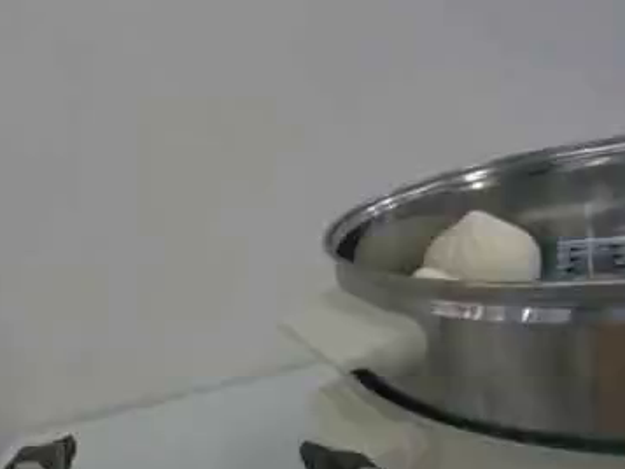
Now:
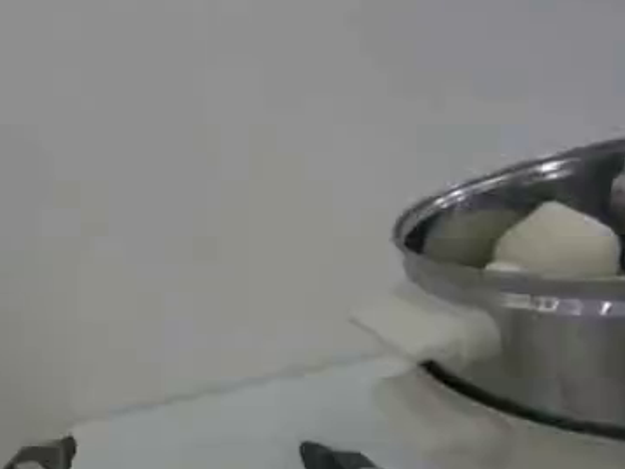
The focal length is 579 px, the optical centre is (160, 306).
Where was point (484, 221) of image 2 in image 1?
[414, 229]
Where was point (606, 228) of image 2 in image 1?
[528, 236]
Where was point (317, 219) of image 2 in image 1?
[255, 227]
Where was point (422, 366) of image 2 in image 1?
[354, 374]
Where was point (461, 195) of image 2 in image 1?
[391, 203]
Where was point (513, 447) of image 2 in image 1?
[443, 454]
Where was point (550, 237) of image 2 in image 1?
[476, 245]
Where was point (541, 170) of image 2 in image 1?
[467, 180]
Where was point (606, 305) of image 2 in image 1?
[527, 311]
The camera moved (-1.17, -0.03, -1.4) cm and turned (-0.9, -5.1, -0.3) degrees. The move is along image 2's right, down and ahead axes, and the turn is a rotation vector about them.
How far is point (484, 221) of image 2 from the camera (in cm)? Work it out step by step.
Match in image 1: (414, 229)
Lens distortion: small
Corrected for the turn = (414, 229) rotated by (0.9, 5.1, 0.3) degrees = (479, 218)
Shift in x = 479 - 484 = -5 px, too small to triangulate
Depth by eye ~ 42.0 cm
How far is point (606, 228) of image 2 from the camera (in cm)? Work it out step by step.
Match in image 1: (528, 236)
Lens distortion: small
Corrected for the turn = (528, 236) rotated by (0.9, 5.1, 0.3) degrees = (606, 224)
Shift in y = 224 - 228 = -4 px, too small to triangulate
Depth by eye ~ 39.2 cm
